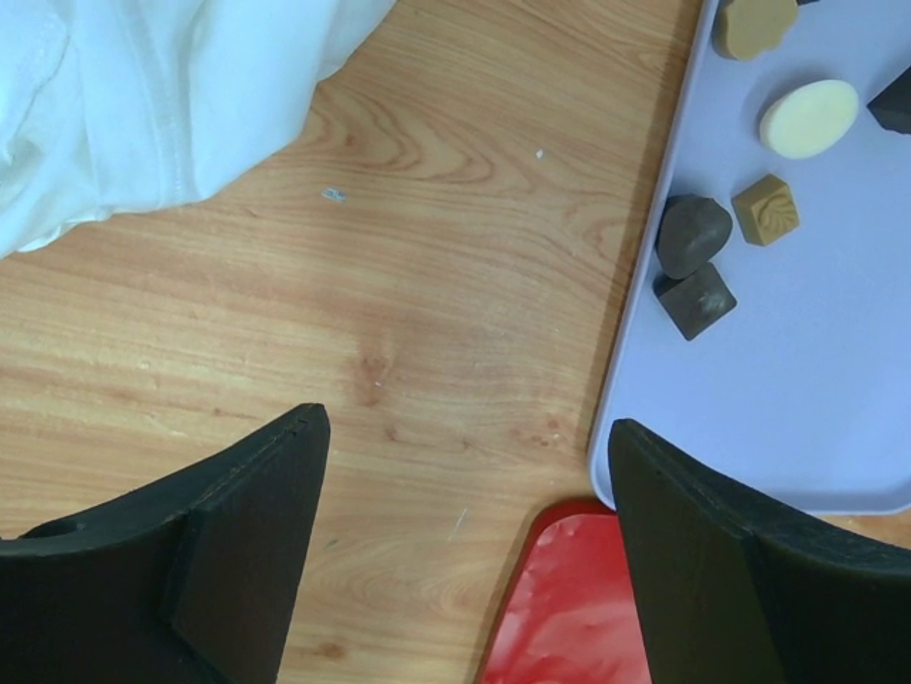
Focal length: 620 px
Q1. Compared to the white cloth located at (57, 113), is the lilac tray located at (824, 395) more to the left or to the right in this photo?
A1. right

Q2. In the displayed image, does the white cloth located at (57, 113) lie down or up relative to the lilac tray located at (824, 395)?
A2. up

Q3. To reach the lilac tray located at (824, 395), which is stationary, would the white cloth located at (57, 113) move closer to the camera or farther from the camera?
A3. farther

